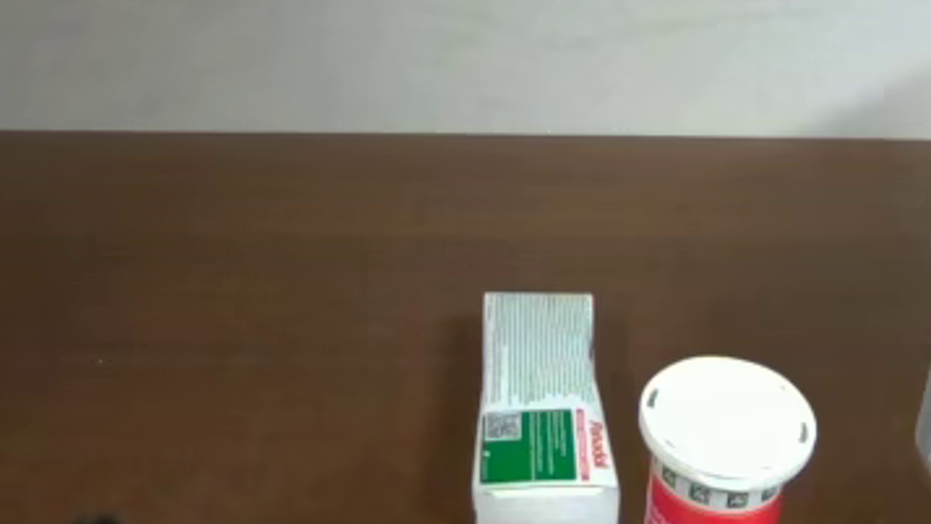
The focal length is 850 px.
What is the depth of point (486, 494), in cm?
29.5
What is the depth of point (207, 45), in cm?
59.2
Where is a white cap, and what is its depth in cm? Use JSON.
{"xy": [726, 415], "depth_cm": 16.3}
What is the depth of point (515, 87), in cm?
60.6
